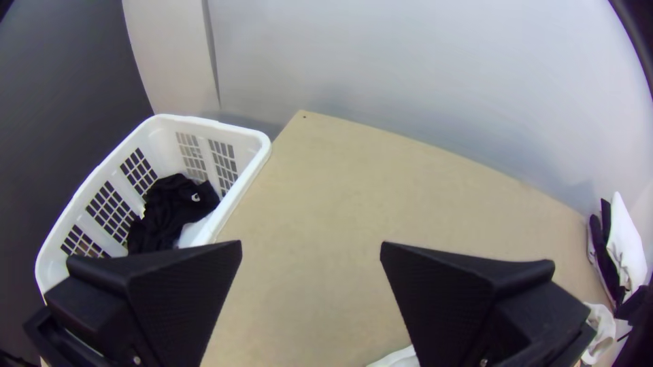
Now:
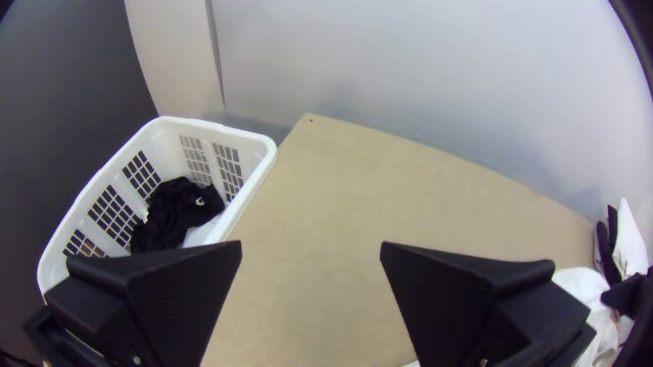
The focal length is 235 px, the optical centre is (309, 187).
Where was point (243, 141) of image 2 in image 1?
[237, 136]
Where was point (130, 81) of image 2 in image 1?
[127, 80]
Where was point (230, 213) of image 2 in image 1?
[222, 208]
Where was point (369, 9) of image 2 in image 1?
[360, 9]
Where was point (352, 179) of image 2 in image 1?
[343, 172]
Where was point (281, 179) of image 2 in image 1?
[275, 172]
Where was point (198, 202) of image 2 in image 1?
[194, 198]
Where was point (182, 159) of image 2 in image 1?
[178, 156]
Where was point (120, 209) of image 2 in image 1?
[117, 205]
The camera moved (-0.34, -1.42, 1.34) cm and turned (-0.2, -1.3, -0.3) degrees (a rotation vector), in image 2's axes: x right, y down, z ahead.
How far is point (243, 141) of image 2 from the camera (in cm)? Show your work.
Match in image 1: (237, 136)
Lens distortion: small
Without the rotation = (237, 136) rotated by (0.2, 1.3, 0.3) degrees = (243, 135)
Shift in y = 135 - 141 = -6 px, too small to triangulate
Depth by eye ≈ 45.2 cm
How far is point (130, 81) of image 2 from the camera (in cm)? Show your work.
Match in image 1: (127, 80)
Lens distortion: too large to triangulate
Depth by eye ≈ 79.8 cm
